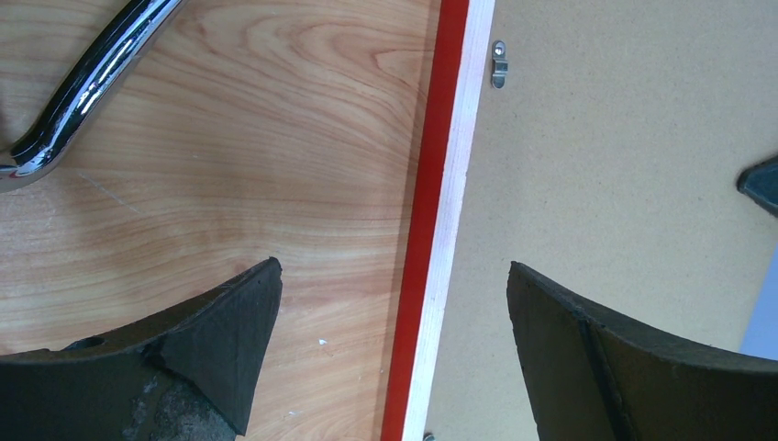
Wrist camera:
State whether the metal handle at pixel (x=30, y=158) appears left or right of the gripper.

Going by the photo, left.

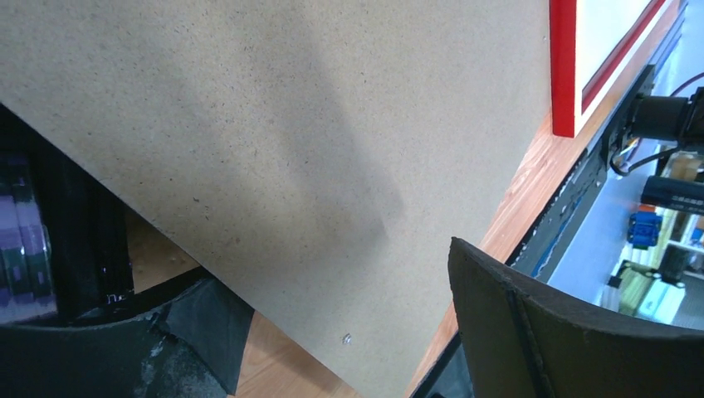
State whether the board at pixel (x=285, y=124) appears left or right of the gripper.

Going by the photo, left.

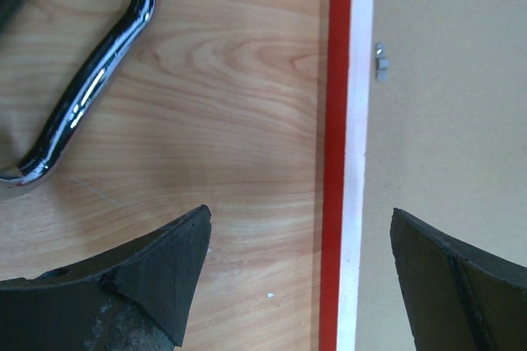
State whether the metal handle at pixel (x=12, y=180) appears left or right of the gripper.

Going by the photo, left.

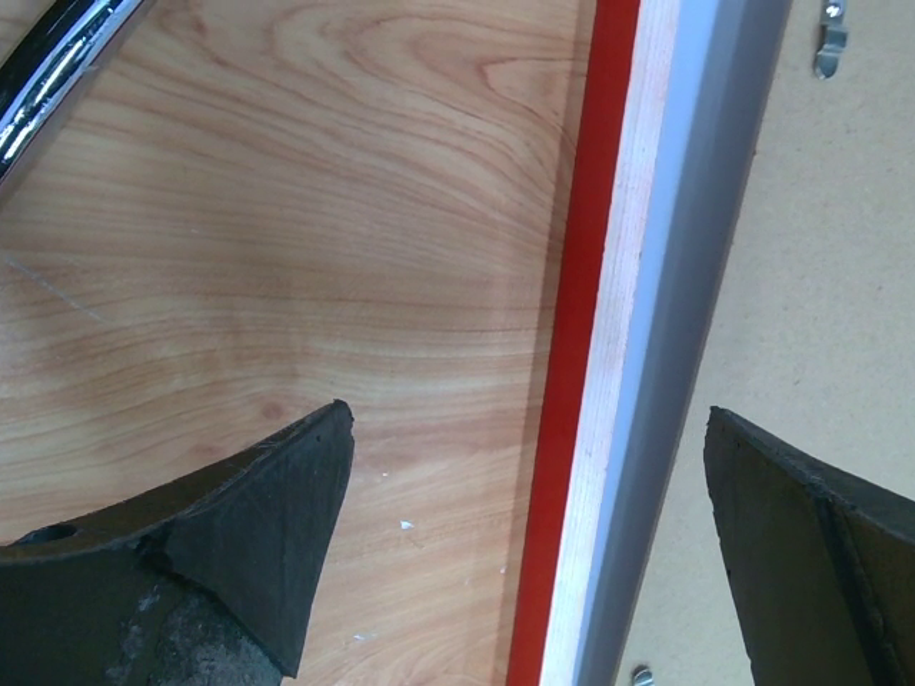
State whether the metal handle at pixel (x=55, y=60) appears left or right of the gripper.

Going by the photo, left.

